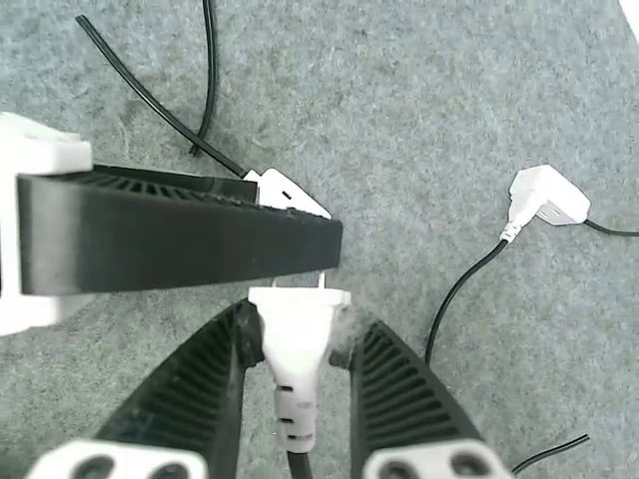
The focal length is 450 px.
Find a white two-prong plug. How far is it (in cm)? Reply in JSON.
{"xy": [296, 314], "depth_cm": 11.1}
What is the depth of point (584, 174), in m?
0.36
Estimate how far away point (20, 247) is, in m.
0.08
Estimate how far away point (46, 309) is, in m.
0.09
